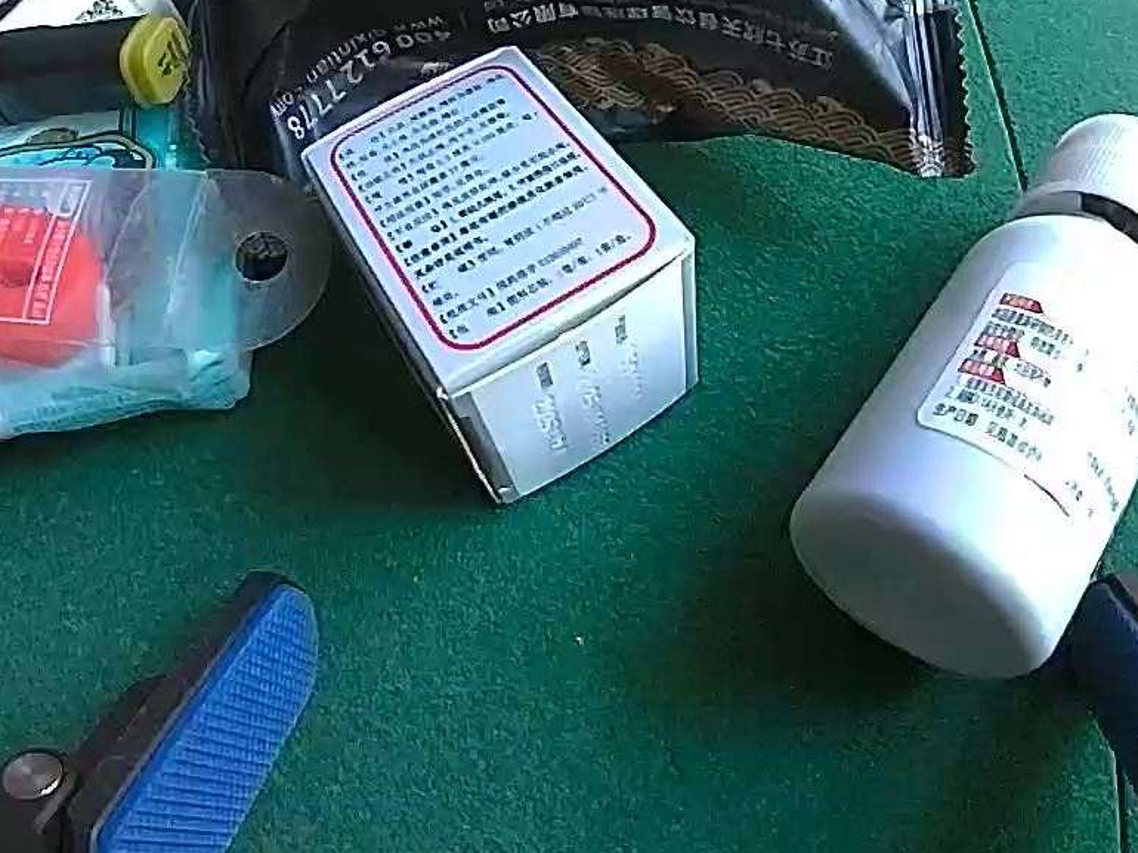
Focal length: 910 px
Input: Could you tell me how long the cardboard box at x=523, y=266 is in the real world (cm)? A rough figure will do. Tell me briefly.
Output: close to 5 centimeters
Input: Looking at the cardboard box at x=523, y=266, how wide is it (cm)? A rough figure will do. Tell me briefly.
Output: My estimate is 3 centimeters.
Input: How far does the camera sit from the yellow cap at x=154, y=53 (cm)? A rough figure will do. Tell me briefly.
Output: I'd estimate 12 centimeters.
